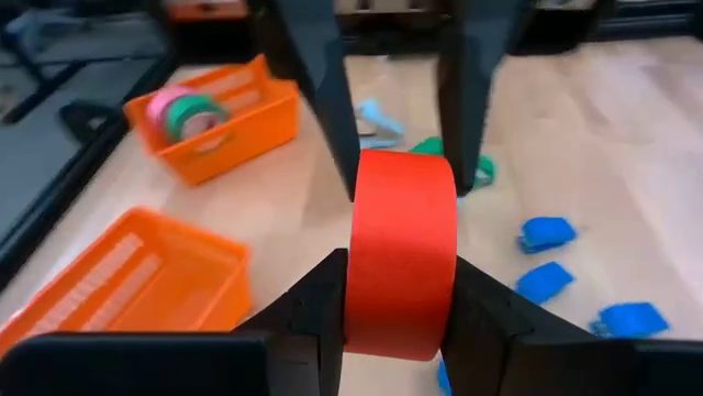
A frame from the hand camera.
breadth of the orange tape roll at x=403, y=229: 2.5cm.
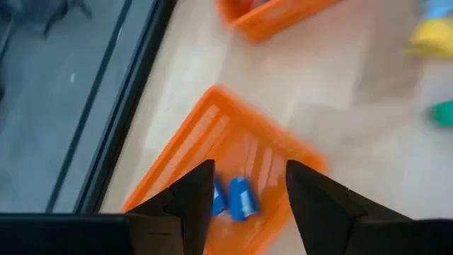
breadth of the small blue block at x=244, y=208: 2.4cm.
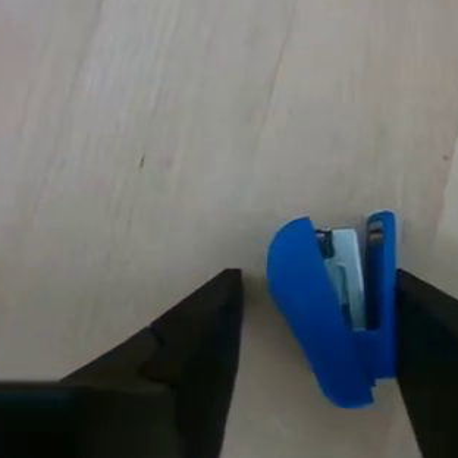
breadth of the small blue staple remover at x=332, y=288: 2.3cm.
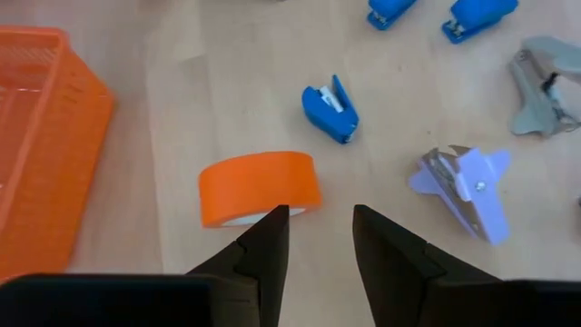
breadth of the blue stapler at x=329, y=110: 2.5cm.
